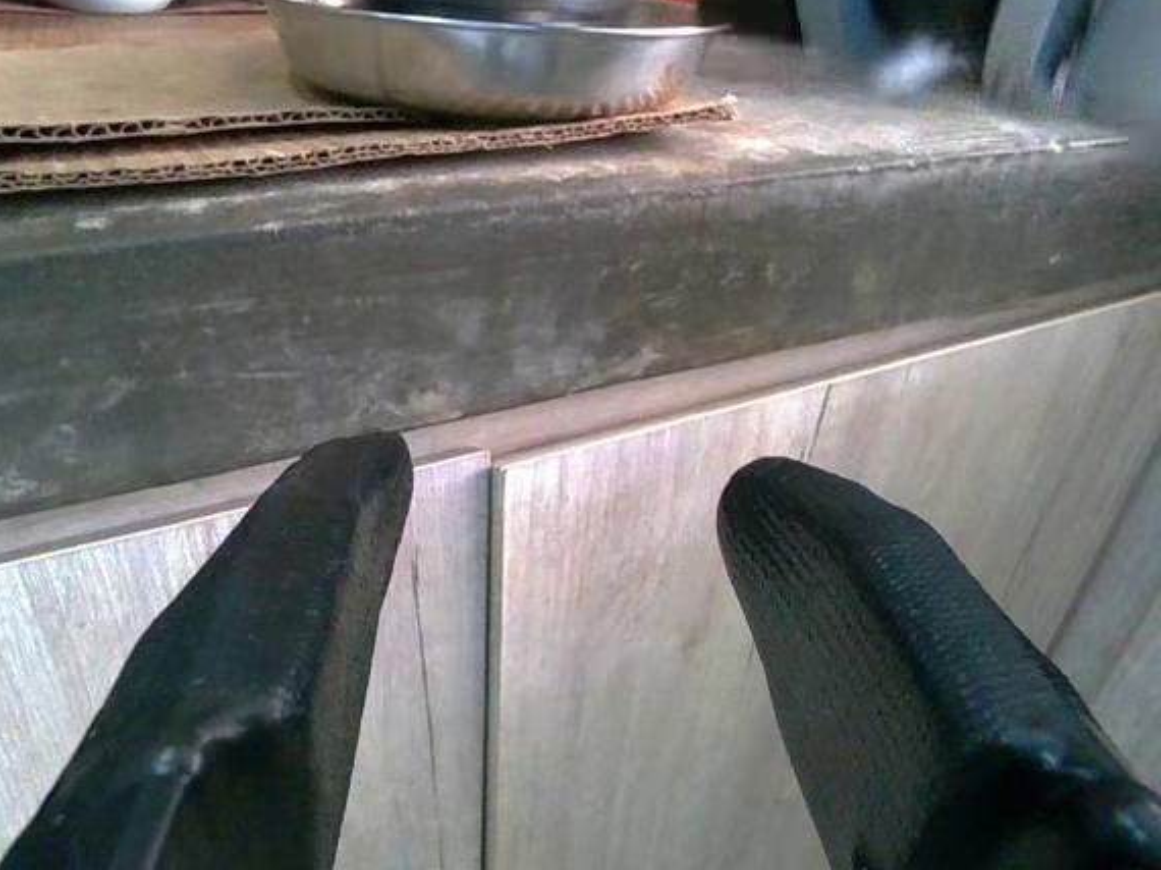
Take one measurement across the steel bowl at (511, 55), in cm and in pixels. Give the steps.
Physical span ≈ 14.6 cm
Edge pixels: (281, 43), (700, 65)
Span in pixels = √((700 − 281)² + (65 − 43)²) = 420 px
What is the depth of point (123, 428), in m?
0.22
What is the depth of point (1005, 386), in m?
0.40
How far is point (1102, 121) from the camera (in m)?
0.39
